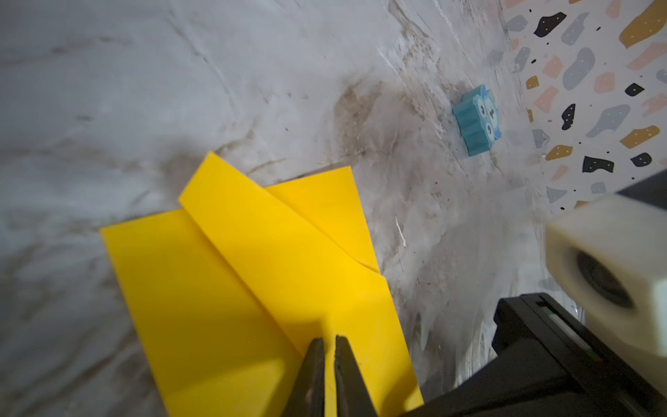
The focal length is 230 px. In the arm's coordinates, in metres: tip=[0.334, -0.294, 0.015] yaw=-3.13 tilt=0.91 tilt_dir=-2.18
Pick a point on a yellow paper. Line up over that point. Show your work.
Yellow paper: at (323, 296)
Going straight down, the gripper lands at: (318, 351)
Error right in the picture ≈ 0.000 m
Error up in the picture ≈ 0.021 m
Picture right, in the arm's axes = (cos(yaw), sin(yaw)) = (cos(-3.13), sin(-3.13)) = (-1.000, -0.012)
Picture up, in the arm's axes = (-sin(yaw), cos(yaw)) = (0.012, -1.000)
Move = error right * picture right + error up * picture up = 0.000 * (-1.000, -0.012) + 0.021 * (0.012, -1.000) = (0.000, -0.021) m
New position = tip + move = (0.334, -0.294) + (0.000, -0.021) = (0.334, -0.315) m
Distance to move = sqrt(0.000^2 + (-0.021)^2) = 0.021 m
Lined up before moving (within 0.02 m)? 0.021 >= 0.02, so no
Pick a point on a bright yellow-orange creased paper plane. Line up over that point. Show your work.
Bright yellow-orange creased paper plane: at (248, 274)
Going straight down, the gripper lands at: (318, 351)
Error right in the picture ≈ -0.033 m
Error up in the picture ≈ 0.029 m
Picture right, in the arm's axes = (cos(yaw), sin(yaw)) = (cos(-3.13), sin(-3.13)) = (-1.000, -0.012)
Picture up, in the arm's axes = (-sin(yaw), cos(yaw)) = (0.012, -1.000)
Move = error right * picture right + error up * picture up = -0.033 * (-1.000, -0.012) + 0.029 * (0.012, -1.000) = (0.033, -0.029) m
New position = tip + move = (0.334, -0.294) + (0.033, -0.029) = (0.367, -0.323) m
Distance to move = sqrt(0.033^2 + (-0.029)^2) = 0.044 m
Lined up before moving (within 0.02 m)? 0.044 >= 0.02, so no
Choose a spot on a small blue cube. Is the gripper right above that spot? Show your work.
Small blue cube: at (478, 116)
Going straight down, the gripper lands at: (318, 351)
Error right in the picture ≈ 0.161 m
Error up in the picture ≈ 0.163 m
Picture right, in the arm's axes = (cos(yaw), sin(yaw)) = (cos(-3.13), sin(-3.13)) = (-1.000, -0.012)
Picture up, in the arm's axes = (-sin(yaw), cos(yaw)) = (0.012, -1.000)
Move = error right * picture right + error up * picture up = 0.161 * (-1.000, -0.012) + 0.163 * (0.012, -1.000) = (-0.159, -0.165) m
New position = tip + move = (0.334, -0.294) + (-0.159, -0.165) = (0.175, -0.459) m
Distance to move = sqrt((-0.159)^2 + (-0.165)^2) = 0.229 m
Lined up (within 0.02 m)? 0.229 >= 0.02, so no
